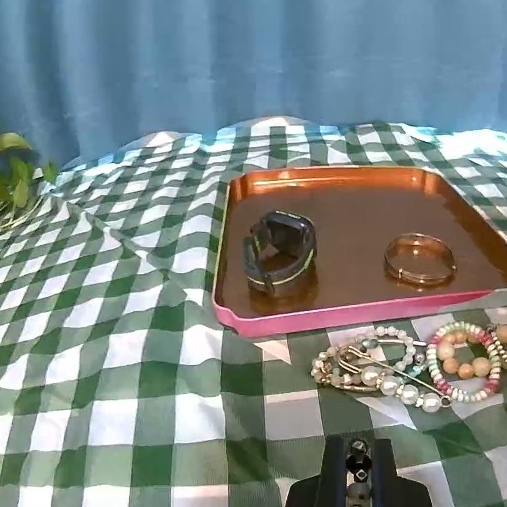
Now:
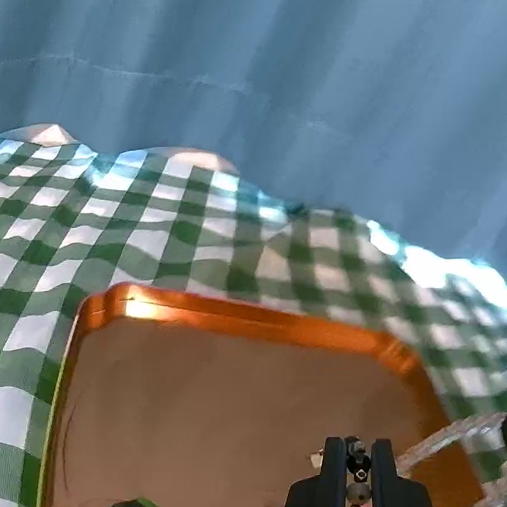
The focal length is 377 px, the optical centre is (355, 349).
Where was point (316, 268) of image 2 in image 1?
[367, 153]
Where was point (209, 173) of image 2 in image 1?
[282, 128]
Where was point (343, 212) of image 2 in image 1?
[378, 122]
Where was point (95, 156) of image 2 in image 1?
[201, 138]
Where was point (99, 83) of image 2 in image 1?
[187, 93]
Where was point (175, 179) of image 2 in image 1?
[261, 136]
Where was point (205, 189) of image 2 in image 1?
[283, 136]
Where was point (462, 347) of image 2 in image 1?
[484, 175]
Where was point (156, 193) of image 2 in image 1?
[251, 145]
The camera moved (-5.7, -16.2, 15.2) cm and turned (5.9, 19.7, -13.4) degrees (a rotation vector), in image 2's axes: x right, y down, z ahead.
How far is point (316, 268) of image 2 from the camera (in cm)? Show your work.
Match in image 1: (367, 153)
Lens distortion: too large to triangulate
Depth by eye ~ 34.9 cm
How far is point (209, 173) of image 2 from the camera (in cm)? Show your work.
Match in image 1: (282, 128)
Lens distortion: too large to triangulate
Depth by eye ~ 39.0 cm
